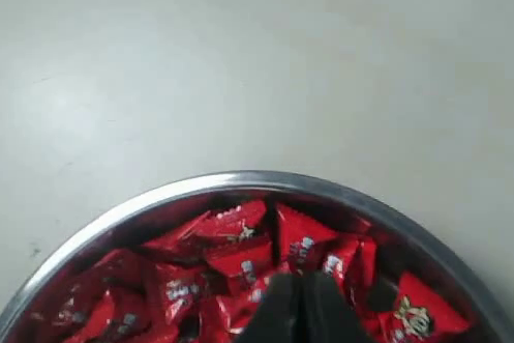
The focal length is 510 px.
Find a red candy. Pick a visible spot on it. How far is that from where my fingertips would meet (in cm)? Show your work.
Where the fingertips would meet: at (302, 309), depth ≈ 12.0 cm
Red candy: at (302, 235), depth ≈ 20.8 cm
Ahead = object depth - fingertip depth = 20.8 - 12.0 = 8.8 cm
Right of the fingertips ≈ 0.0 cm
Down from the fingertips ≈ -0.7 cm
Straight-line distance = √(ahead² + right² + down²) = √(8.8² + 0.0² + (-0.7)²) = 8.8 cm
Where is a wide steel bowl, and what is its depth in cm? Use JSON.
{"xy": [155, 210], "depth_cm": 21.7}
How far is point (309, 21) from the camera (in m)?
0.264
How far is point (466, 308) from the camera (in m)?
0.184
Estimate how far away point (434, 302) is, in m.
0.193
